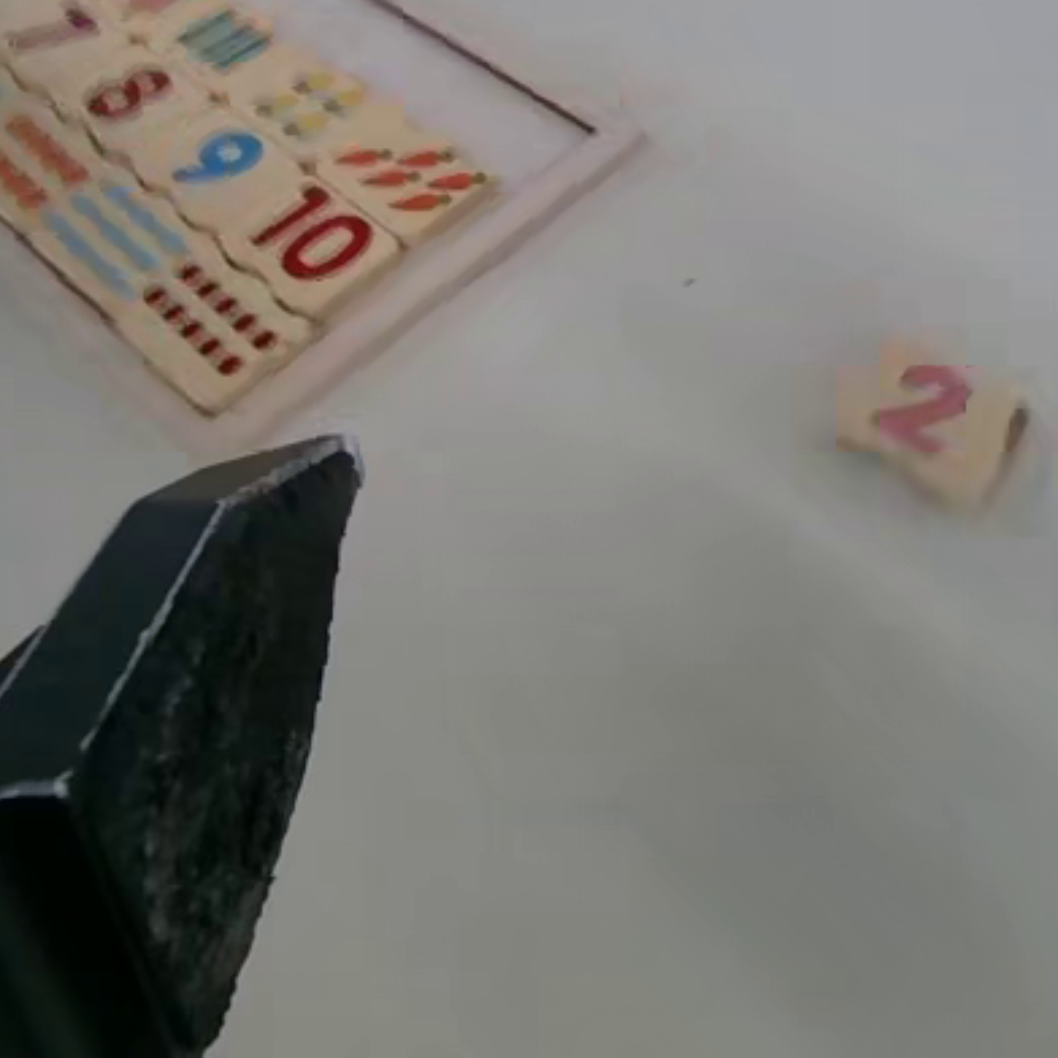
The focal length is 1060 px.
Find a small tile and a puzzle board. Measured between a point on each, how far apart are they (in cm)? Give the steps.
Small tile: pixel (934, 420), depth ≈ 20.6 cm
Puzzle board: pixel (231, 166), depth ≈ 24.7 cm
Offset in the image plane ≈ 16.3 cm
Depth offset = 24.7 − 20.6 = 4.1 cm
Total distance = √(offset in the image plane² + depth offset²) = √(16.3² + 4.1²) = 16.8 cm
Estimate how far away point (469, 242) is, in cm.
23.5
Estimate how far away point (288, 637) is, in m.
0.082
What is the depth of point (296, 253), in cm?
23.1
